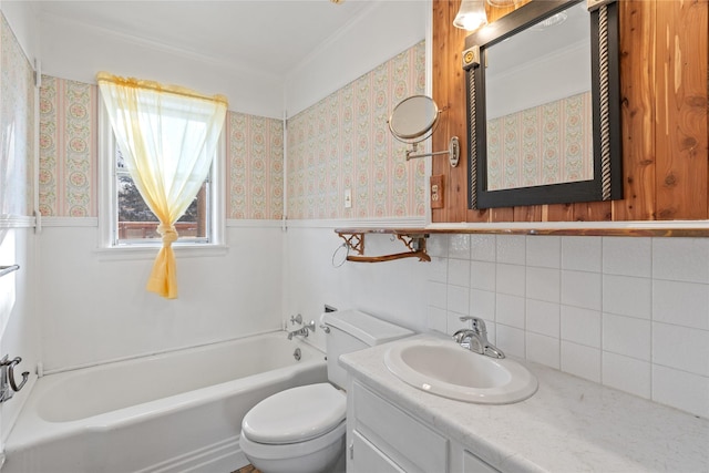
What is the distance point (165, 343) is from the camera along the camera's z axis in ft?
7.99

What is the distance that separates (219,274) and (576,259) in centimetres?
231

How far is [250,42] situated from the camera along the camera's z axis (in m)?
2.34

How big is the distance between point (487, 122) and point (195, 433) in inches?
77.4

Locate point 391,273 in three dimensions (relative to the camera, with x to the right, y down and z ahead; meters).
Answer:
(0.20, 0.19, 1.86)

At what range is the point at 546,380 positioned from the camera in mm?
1086

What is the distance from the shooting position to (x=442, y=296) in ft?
5.07

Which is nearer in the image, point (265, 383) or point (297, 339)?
point (265, 383)

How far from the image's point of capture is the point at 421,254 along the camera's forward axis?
1568mm

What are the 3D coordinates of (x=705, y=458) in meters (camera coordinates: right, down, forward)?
(0.73, 0.46, 0.73)

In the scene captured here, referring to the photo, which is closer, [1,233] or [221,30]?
[1,233]

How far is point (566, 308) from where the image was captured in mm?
1133

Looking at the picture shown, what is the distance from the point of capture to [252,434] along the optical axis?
1443mm

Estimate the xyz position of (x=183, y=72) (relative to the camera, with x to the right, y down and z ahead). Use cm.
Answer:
(-121, -116, 247)

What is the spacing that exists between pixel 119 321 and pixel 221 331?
660 mm

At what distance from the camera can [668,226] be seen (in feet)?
2.74

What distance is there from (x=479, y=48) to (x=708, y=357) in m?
1.16

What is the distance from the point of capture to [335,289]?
232 cm

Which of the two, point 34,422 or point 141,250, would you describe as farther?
point 141,250

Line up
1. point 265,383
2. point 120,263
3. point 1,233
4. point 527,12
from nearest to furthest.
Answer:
1. point 527,12
2. point 1,233
3. point 265,383
4. point 120,263

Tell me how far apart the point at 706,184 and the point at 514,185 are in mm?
473

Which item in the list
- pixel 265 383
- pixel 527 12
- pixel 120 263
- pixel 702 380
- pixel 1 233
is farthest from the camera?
pixel 120 263

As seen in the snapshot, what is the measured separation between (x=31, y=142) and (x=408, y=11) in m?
2.12
